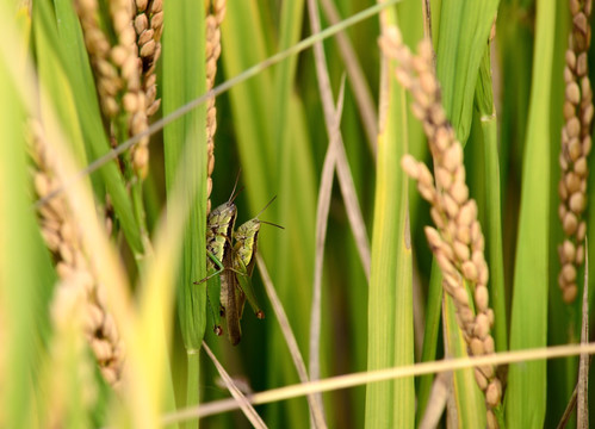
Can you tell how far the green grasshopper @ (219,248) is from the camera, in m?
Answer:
approx. 0.222 m
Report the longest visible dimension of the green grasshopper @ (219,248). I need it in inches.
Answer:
approx. 1.5 in
